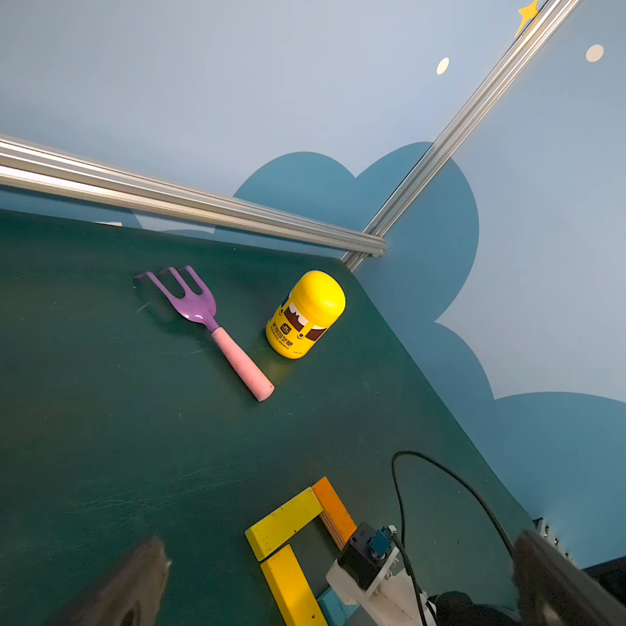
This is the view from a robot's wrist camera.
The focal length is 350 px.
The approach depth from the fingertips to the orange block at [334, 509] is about 8 in.
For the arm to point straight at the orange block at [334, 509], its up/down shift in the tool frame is 10 in down.
